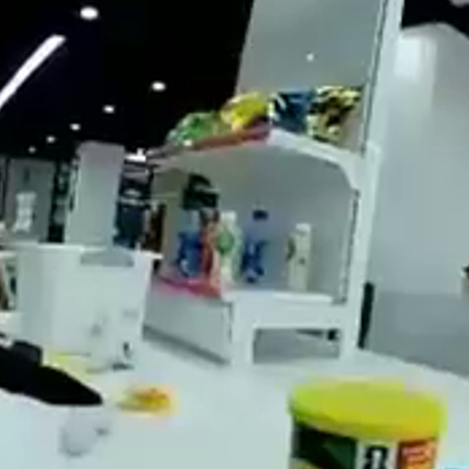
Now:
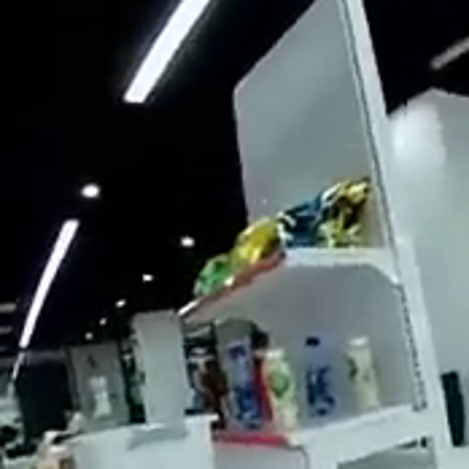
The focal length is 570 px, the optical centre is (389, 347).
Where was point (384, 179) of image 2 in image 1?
[375, 92]
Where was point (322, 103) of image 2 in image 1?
[342, 6]
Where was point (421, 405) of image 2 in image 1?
[342, 300]
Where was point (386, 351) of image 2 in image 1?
[326, 244]
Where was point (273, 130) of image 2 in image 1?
[288, 15]
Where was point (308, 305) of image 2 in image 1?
[264, 181]
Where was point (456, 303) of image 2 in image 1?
[394, 222]
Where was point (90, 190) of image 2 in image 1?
[89, 12]
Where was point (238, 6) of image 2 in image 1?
out of view
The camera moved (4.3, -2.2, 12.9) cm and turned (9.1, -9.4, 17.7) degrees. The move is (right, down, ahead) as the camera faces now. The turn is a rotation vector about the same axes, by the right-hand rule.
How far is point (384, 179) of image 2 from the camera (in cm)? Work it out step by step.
Match in image 1: (375, 92)
Lens distortion: too large to triangulate
Estimated depth ≈ 134.5 cm
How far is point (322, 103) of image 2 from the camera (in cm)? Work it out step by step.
Match in image 1: (342, 6)
Lens distortion: too large to triangulate
Estimated depth ≈ 147.5 cm
